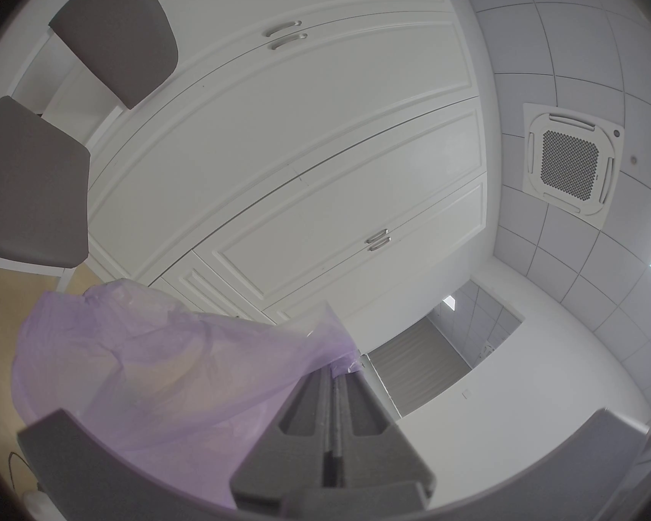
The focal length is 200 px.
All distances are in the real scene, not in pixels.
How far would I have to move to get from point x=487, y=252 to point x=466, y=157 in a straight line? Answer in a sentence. Measured in 3D, the distance from point x=487, y=252 to point x=466, y=157 is 221.4 centimeters.
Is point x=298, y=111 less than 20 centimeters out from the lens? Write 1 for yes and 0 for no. 0
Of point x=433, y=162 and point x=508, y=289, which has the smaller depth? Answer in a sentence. Weighing point x=433, y=162 against point x=508, y=289 for camera distance, the nearer is point x=433, y=162.
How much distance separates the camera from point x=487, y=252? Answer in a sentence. In this image, the depth of point x=487, y=252 is roughly 223.4 centimeters.
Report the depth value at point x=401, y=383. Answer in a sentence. The distance between the camera and point x=401, y=383 comes out to 600.5 centimeters.
